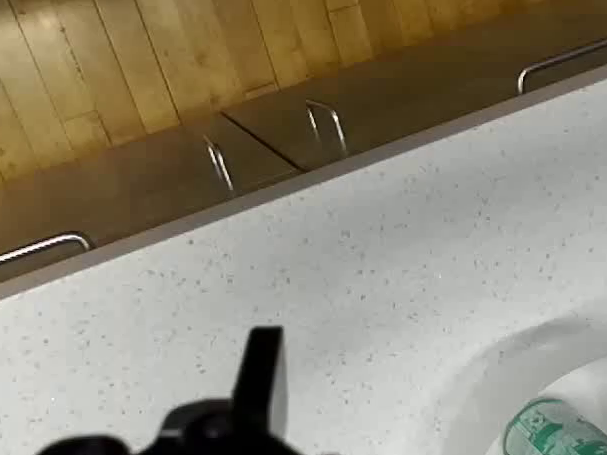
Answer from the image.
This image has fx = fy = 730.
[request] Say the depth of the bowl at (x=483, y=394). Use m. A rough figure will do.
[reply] I'd say 0.46 m.
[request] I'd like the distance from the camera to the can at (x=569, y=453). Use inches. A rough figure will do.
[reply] Around 16 in.
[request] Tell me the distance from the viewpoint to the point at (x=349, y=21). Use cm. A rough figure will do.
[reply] Depth: 127 cm.
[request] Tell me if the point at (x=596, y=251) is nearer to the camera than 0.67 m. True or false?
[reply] True
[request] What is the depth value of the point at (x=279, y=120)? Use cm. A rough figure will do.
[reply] About 90 cm.
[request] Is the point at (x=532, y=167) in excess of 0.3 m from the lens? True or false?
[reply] True
